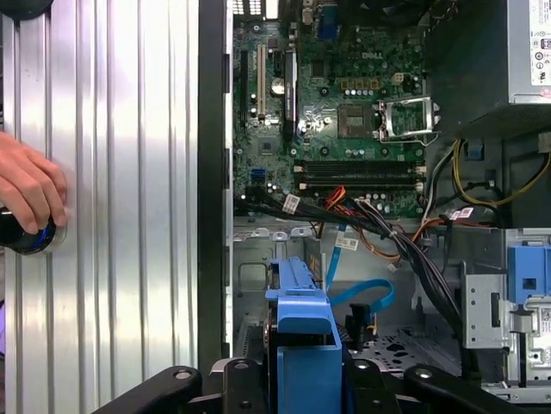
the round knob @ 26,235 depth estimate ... 39 cm
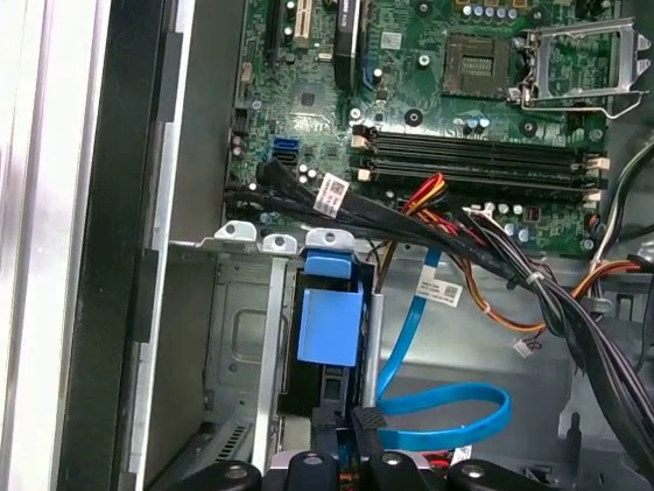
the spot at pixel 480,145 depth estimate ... 30 cm
